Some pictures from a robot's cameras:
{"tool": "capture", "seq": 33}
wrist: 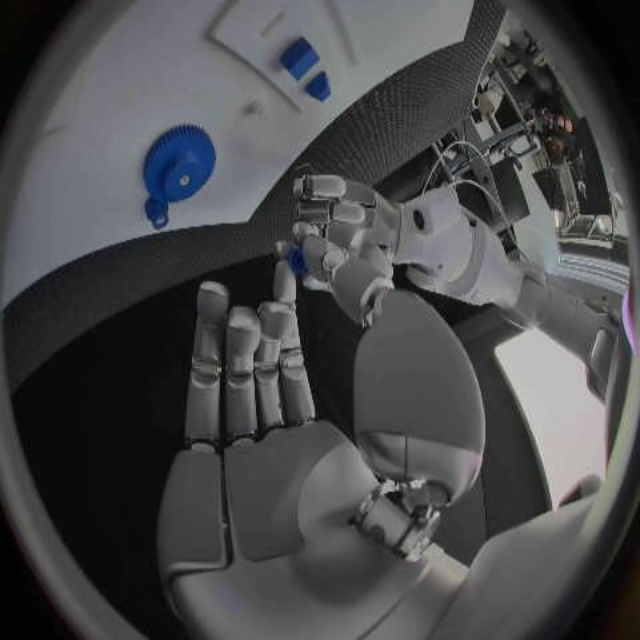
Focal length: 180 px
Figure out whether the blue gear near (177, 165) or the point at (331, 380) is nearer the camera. Looks like the blue gear near (177, 165).
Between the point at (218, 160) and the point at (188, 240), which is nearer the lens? The point at (218, 160), I think.
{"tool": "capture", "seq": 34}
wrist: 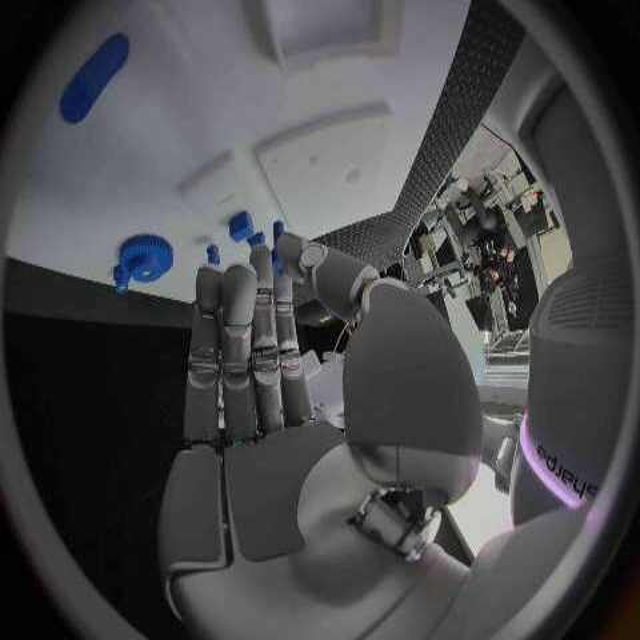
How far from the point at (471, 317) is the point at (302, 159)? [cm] Around 328.8 centimeters, point to point.
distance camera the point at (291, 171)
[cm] About 13.2 centimeters.
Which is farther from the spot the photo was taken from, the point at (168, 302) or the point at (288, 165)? The farther one is the point at (168, 302).
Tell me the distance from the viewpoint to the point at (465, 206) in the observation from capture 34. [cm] About 168.6 centimeters.
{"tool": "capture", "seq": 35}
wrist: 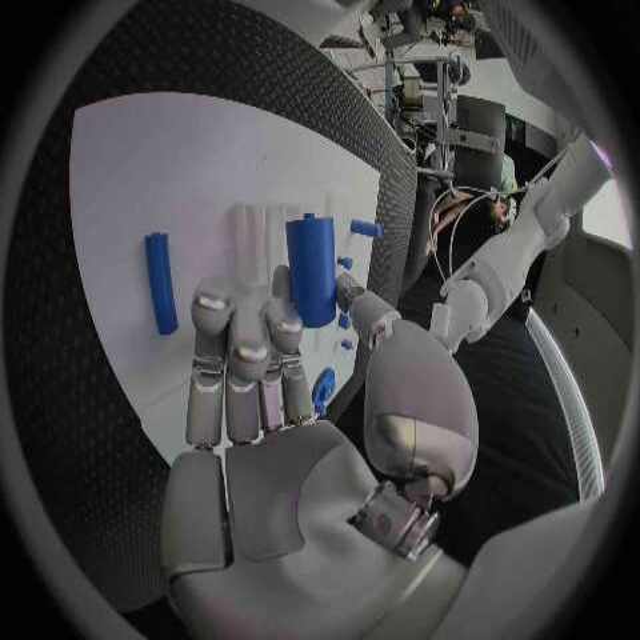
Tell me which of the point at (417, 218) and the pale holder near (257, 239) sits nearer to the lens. Should be the pale holder near (257, 239).
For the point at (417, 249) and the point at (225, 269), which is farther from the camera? That would be the point at (417, 249).
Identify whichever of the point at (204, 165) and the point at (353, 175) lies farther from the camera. The point at (353, 175) sits farther back.
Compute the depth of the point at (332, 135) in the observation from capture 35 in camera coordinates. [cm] Depth: 16.8 centimeters.
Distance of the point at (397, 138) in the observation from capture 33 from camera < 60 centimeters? yep
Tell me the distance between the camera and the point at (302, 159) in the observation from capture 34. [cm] 12.4 centimeters or so.
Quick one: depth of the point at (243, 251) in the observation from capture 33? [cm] 38.1 centimeters from the camera.
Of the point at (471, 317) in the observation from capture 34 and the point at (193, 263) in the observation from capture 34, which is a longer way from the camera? Farther: the point at (471, 317) in the observation from capture 34
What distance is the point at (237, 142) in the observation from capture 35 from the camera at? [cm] Somewhere near 9.9 centimeters.
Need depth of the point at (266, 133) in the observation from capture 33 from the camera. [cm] About 13.8 centimeters.
